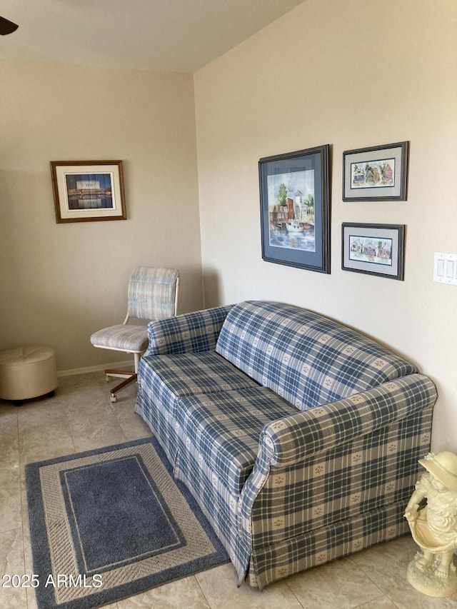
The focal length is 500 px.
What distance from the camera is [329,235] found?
112 inches

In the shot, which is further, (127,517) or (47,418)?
(47,418)

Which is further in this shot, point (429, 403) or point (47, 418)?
point (47, 418)

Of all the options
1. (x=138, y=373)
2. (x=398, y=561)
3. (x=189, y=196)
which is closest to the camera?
(x=398, y=561)

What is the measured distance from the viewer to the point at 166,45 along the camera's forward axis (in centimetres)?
351

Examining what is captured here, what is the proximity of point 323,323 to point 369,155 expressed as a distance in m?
0.91

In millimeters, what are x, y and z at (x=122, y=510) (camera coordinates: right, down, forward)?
(-527, 1025, 2504)

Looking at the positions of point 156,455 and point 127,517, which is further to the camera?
point 156,455

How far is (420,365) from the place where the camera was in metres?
2.30

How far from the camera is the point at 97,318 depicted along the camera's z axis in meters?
4.39

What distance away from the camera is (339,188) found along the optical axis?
2723mm

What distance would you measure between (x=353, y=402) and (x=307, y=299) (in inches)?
46.5

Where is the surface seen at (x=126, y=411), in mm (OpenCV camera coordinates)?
(-729, 767, 3611)

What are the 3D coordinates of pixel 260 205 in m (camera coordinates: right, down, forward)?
(0.22, -0.69, 3.52)

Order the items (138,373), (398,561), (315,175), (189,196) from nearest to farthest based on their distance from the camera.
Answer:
(398,561)
(315,175)
(138,373)
(189,196)

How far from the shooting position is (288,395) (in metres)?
2.72

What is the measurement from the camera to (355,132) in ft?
8.37

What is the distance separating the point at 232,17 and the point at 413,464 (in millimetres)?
2680

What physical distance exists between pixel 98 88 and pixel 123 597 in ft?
11.8

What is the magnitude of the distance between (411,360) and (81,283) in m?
2.88

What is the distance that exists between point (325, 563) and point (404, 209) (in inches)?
62.3

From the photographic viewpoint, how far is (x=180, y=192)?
4.49 m

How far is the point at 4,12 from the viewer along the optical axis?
9.26 ft
